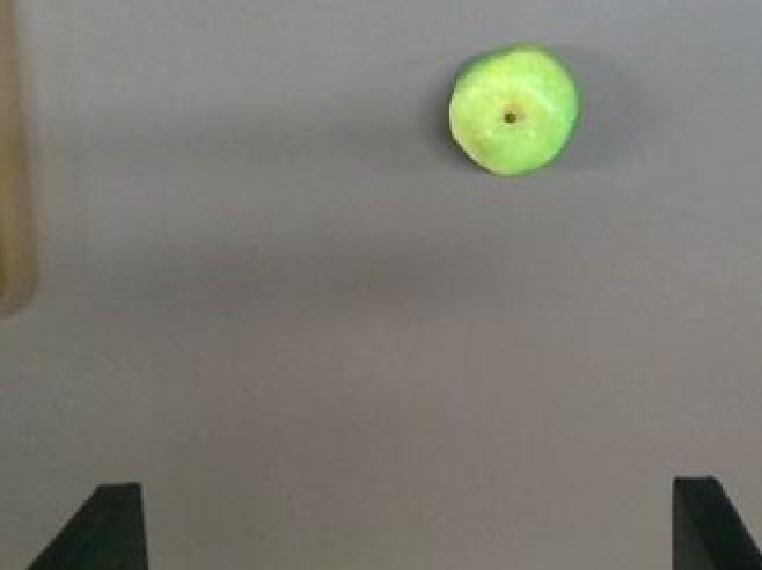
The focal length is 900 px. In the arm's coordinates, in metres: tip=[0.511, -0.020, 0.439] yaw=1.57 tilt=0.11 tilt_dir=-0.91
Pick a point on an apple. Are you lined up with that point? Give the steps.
Apple: at (513, 110)
Going straight down, the gripper lands at: (501, 154)
Error right in the picture ~ 0.007 m
Error up in the picture ~ 0.026 m
Picture right, in the arm's axes = (cos(yaw), sin(yaw)) = (cos(1.57), sin(1.57)) = (0.001, 1.000)
Picture up, in the arm's axes = (-sin(yaw), cos(yaw)) = (-1.000, 0.001)
Move = error right * picture right + error up * picture up = 0.007 * (0.001, 1.000) + 0.026 * (-1.000, 0.001) = (-0.026, 0.007) m
Target = tip + move = (0.511, -0.020) + (-0.026, 0.007) = (0.485, -0.013) m
Length of the move = sqrt((-0.026)**2 + 0.007**2) = 0.027 m
Lined up (within 0.02 m)? 0.027 >= 0.02, so no
